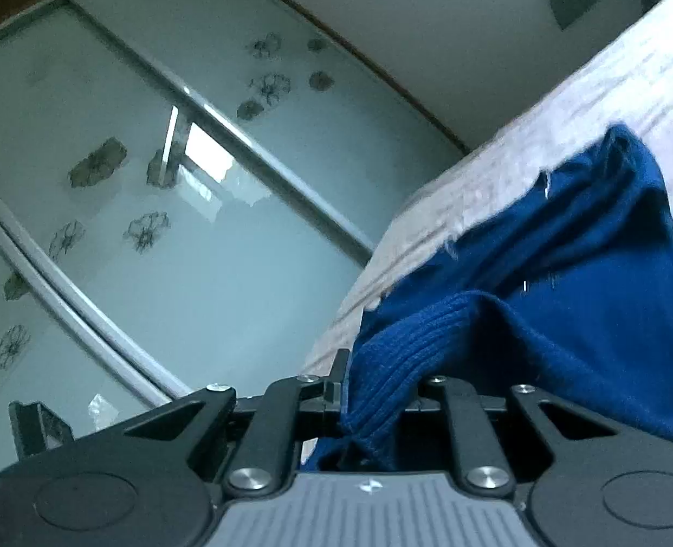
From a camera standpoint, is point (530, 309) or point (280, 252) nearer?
point (530, 309)

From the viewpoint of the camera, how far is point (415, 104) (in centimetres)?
171.1

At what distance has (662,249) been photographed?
192 mm

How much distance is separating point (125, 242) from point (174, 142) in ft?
1.21

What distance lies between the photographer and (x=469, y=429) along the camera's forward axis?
0.07 m

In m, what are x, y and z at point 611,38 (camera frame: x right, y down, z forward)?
(0.969, -0.847, 1.018)

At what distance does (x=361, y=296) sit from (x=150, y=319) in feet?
1.88

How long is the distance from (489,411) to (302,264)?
3.783 feet

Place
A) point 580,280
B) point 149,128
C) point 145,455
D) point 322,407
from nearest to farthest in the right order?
point 145,455
point 322,407
point 580,280
point 149,128

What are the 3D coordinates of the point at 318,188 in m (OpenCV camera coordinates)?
(-0.060, -0.281, 1.322)

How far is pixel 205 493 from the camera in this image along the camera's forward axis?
5.2cm

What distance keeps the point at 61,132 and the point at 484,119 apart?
163.9cm

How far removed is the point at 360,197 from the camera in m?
1.39

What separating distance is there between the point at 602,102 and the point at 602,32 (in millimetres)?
1060

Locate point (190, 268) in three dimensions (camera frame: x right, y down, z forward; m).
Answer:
(-0.401, -0.013, 1.061)

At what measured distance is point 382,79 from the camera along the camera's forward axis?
1.69 meters

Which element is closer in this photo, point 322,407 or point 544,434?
point 544,434

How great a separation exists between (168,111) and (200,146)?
0.17 meters

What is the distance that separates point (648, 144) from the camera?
0.27 metres

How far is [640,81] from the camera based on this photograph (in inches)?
13.87

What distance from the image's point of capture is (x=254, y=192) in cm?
123.4

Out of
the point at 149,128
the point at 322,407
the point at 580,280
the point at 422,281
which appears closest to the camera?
the point at 322,407

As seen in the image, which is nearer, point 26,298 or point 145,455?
point 145,455
